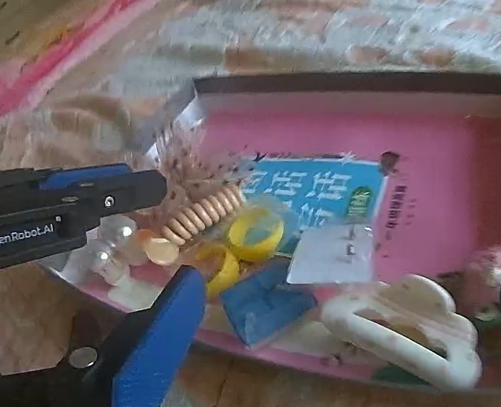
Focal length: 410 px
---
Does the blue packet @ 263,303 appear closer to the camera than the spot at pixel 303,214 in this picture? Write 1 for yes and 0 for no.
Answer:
1
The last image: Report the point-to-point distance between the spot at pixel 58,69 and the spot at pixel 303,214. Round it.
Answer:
65 centimetres
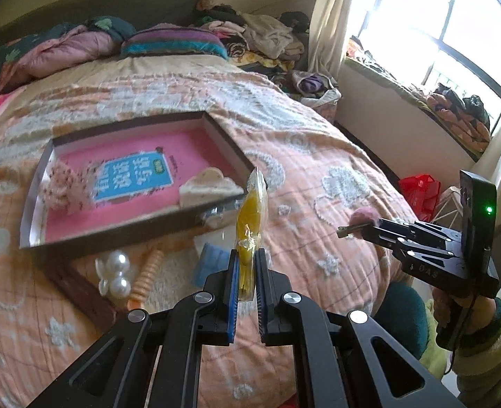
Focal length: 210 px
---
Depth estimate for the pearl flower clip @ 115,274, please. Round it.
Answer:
16 centimetres
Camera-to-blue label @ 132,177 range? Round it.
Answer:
26 centimetres
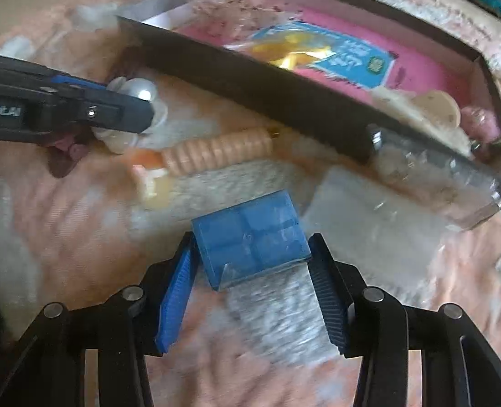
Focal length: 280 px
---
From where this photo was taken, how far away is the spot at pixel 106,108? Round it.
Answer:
11 centimetres
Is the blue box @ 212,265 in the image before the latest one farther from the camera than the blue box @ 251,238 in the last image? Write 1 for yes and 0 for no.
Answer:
1
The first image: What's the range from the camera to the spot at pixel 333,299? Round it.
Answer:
19 centimetres
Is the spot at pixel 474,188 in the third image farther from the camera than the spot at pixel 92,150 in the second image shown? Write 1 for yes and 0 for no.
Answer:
0
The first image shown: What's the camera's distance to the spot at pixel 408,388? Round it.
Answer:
15 centimetres
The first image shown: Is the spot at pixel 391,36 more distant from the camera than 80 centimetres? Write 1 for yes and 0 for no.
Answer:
0
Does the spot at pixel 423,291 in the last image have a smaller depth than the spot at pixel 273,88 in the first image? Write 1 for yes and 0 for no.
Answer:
1
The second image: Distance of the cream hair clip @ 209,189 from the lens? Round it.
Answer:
24 centimetres
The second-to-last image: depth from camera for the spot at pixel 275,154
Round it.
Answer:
37 centimetres
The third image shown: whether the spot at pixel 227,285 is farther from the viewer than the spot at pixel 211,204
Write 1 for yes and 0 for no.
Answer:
0
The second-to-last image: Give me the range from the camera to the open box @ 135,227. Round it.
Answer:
18 centimetres
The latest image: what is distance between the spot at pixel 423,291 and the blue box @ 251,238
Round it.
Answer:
9 centimetres
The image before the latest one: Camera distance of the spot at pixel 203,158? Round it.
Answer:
32 centimetres
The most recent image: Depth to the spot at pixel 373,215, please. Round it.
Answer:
12 centimetres
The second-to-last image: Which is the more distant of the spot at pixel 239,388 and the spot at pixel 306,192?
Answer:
The spot at pixel 306,192
